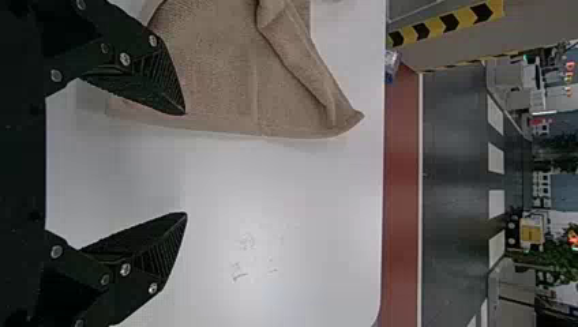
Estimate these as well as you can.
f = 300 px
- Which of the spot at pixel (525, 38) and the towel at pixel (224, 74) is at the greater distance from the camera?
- the spot at pixel (525, 38)
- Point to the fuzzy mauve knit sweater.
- fuzzy mauve knit sweater not found
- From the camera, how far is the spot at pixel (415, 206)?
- around 9.3 feet
